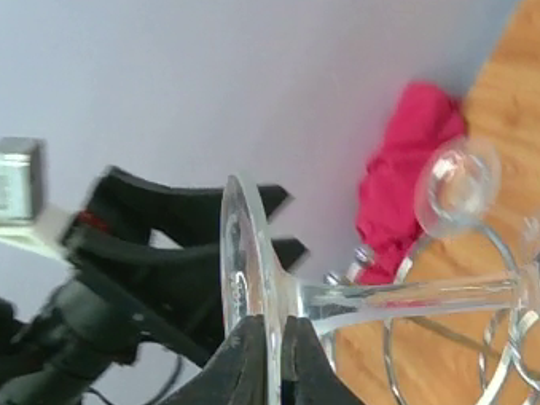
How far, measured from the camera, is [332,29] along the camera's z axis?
2.833ft

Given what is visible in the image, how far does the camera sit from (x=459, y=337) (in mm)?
695

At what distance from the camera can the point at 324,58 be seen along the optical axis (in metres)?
0.87

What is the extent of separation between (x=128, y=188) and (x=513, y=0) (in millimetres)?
693

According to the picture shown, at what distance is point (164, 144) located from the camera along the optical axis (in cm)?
84.1

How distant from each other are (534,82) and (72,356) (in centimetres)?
60.5

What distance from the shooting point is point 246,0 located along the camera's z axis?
2.694 ft

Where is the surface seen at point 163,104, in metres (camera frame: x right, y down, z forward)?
(-0.125, -0.115, 0.826)

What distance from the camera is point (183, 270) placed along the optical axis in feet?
1.18

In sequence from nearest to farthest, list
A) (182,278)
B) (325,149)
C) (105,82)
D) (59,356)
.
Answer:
(182,278), (59,356), (105,82), (325,149)

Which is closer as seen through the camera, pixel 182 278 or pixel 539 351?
pixel 182 278

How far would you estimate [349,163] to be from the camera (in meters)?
0.93

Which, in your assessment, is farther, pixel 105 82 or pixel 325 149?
pixel 325 149

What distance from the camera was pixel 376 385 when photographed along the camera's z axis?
0.80 metres

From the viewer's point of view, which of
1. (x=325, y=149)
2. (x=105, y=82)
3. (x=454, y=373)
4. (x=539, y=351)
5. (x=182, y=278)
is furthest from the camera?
(x=325, y=149)

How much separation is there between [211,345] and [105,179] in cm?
14.5

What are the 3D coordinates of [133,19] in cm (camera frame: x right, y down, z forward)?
(-15.2, -20.4, 78.9)

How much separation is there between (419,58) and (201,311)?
2.125 ft

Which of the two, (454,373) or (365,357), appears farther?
(365,357)

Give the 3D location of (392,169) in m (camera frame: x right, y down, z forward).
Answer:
(0.154, -0.040, 0.851)

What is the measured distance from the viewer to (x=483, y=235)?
2.450ft

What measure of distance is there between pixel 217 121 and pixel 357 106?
188 mm

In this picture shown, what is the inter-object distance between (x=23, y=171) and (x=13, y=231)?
0.03 m
